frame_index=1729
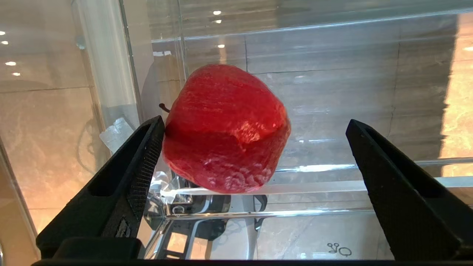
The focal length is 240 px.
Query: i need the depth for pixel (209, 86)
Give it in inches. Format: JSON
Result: {"estimate_in": 4.9}
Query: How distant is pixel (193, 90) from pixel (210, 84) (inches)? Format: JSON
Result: {"estimate_in": 0.4}
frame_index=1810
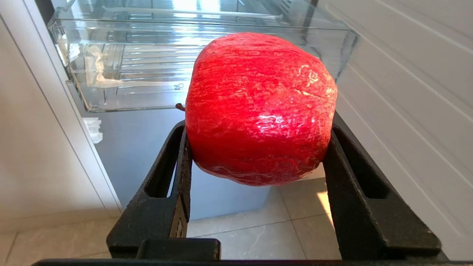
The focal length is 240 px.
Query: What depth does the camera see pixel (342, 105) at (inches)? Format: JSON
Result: {"estimate_in": 17.9}
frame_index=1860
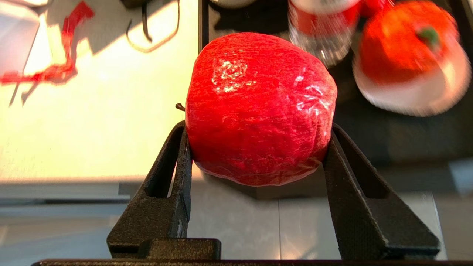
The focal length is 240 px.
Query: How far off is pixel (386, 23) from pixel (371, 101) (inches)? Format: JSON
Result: {"estimate_in": 3.1}
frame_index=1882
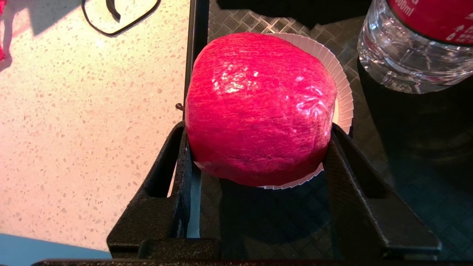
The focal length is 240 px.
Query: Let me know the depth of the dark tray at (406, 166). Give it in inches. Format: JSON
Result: {"estimate_in": 6.5}
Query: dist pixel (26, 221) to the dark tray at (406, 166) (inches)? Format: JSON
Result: {"estimate_in": 13.0}
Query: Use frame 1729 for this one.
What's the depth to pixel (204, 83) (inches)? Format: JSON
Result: {"estimate_in": 4.9}
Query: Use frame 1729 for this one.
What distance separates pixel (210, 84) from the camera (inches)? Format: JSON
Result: {"estimate_in": 4.9}
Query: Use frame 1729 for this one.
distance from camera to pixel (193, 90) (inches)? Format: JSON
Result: {"estimate_in": 4.9}
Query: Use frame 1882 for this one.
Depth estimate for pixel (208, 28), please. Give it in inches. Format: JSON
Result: {"estimate_in": 8.9}
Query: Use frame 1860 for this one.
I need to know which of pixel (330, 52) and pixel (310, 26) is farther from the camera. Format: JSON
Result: {"estimate": "pixel (330, 52)"}
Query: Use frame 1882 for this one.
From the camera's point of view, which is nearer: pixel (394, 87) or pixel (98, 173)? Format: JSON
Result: {"estimate": "pixel (394, 87)"}
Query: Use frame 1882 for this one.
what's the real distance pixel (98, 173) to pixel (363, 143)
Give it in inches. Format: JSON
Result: {"estimate_in": 8.9}
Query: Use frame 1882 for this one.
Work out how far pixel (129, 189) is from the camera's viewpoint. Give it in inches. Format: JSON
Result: {"estimate_in": 8.1}
